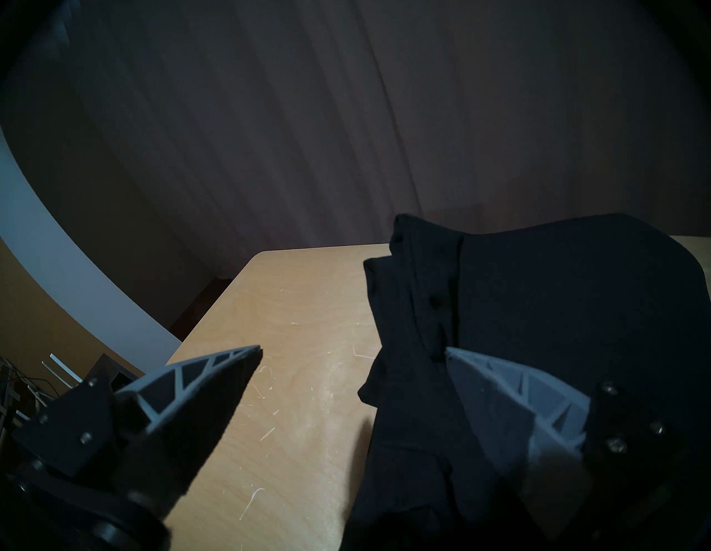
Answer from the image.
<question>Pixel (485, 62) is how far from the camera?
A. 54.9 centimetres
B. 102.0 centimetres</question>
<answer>A. 54.9 centimetres</answer>
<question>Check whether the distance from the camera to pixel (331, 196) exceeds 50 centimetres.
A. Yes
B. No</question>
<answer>A. Yes</answer>
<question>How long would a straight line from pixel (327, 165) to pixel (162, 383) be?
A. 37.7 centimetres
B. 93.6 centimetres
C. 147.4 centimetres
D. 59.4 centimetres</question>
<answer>B. 93.6 centimetres</answer>
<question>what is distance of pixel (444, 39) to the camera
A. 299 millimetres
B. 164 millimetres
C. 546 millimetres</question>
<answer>C. 546 millimetres</answer>
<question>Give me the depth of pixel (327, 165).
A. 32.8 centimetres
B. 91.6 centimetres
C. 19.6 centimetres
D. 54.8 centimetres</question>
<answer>B. 91.6 centimetres</answer>
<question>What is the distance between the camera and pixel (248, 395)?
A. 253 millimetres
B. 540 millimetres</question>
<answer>A. 253 millimetres</answer>
